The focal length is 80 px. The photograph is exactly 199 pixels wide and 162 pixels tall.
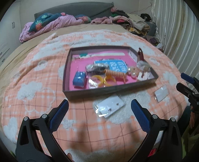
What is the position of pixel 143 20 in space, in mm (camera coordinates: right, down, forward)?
(1071, -1431, 1219)

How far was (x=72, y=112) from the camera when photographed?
0.543 feet

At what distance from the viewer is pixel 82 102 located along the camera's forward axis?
185 mm

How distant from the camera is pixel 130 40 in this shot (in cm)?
55.4

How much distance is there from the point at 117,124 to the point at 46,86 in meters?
0.235

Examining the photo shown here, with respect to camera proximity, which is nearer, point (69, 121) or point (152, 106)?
point (69, 121)

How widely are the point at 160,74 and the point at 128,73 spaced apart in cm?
18.5

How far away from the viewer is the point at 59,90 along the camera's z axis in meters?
0.200

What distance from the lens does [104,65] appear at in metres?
0.232

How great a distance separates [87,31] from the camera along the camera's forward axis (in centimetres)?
66.1

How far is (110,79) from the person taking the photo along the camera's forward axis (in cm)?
22.8

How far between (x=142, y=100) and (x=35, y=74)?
0.406 metres

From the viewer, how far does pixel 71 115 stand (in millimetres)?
160

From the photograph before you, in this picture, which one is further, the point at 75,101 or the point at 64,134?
the point at 75,101

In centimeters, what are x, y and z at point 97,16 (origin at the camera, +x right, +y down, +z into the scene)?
(-4.7, -157.0, 145.8)

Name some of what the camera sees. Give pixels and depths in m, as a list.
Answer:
- blue case (79, 79): 0.198 m
- blanket (37, 87): 0.197 m
- blue card (114, 65): 0.285 m

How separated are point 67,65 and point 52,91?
96 mm

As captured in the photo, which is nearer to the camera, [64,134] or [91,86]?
[64,134]
